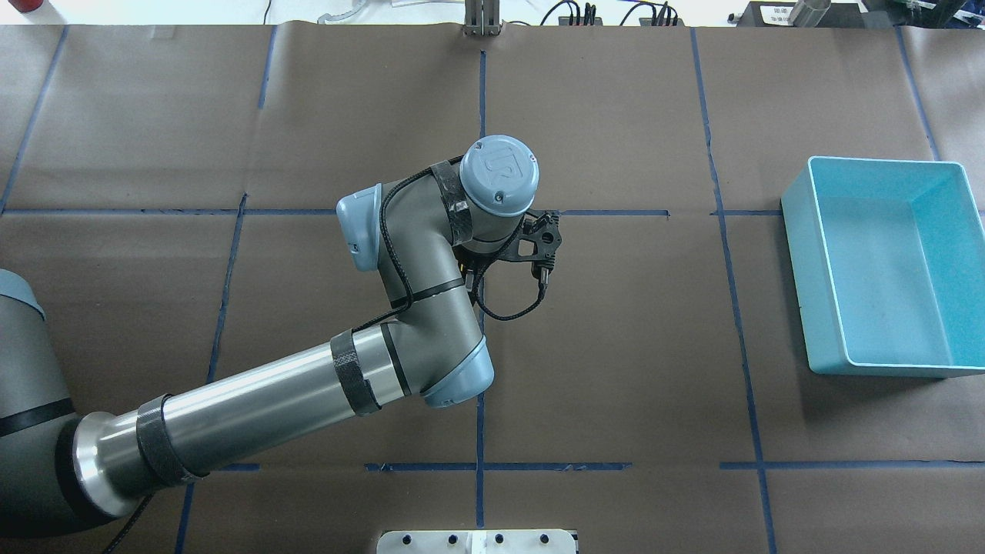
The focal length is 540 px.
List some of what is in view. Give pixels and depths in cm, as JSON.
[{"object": "aluminium frame post", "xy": [482, 18], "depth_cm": 99.2}, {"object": "steel cylinder weight", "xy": [805, 13], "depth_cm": 107.6}, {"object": "black power strip", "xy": [562, 14], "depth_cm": 118.4}, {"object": "red fire extinguisher", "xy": [21, 5], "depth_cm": 117.9}]
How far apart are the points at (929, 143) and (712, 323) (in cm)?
54.4
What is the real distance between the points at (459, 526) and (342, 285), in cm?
39.8
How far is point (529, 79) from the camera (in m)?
0.996
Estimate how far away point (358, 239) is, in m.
0.488
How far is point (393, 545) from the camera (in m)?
0.710
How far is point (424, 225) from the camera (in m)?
0.502
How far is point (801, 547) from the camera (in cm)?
72.9
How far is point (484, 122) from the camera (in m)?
0.966
